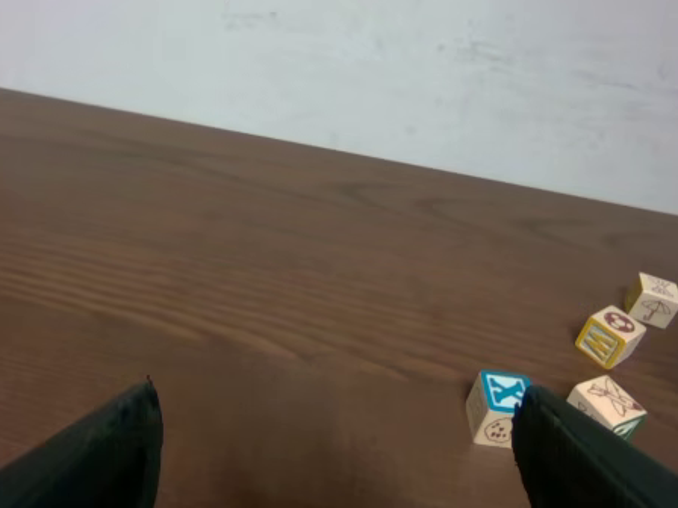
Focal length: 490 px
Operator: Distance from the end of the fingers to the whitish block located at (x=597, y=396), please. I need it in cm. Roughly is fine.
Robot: ~26 cm.
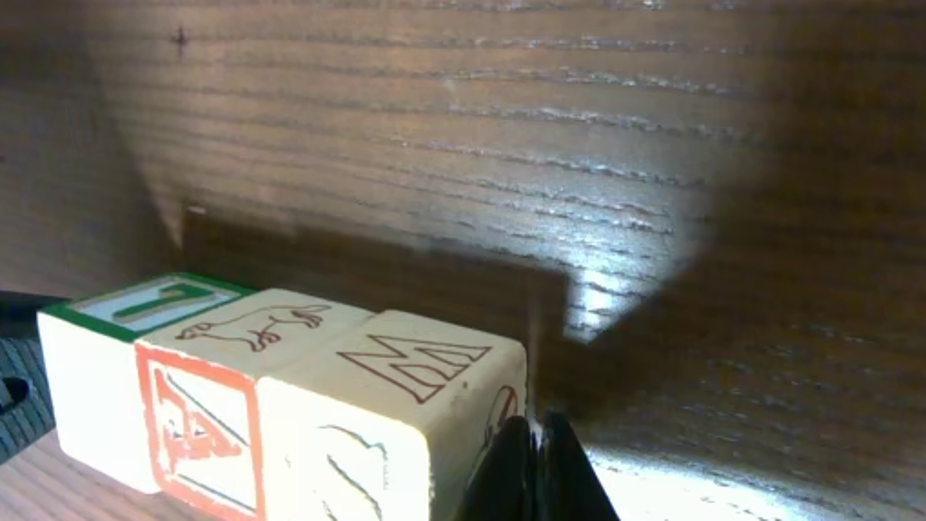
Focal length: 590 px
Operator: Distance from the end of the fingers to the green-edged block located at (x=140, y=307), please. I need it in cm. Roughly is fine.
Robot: ~8 cm.
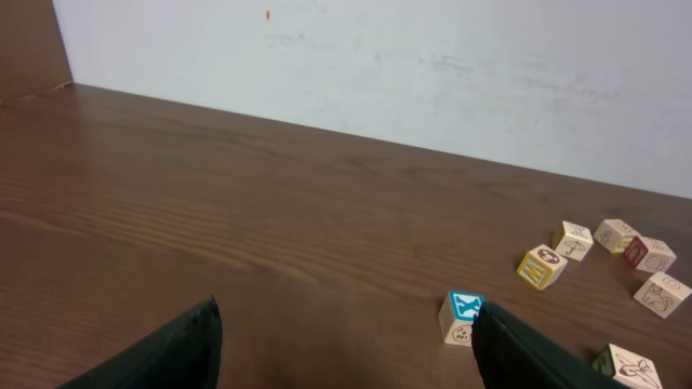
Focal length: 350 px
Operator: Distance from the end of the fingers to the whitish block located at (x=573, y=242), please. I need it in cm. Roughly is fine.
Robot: ~39 cm.
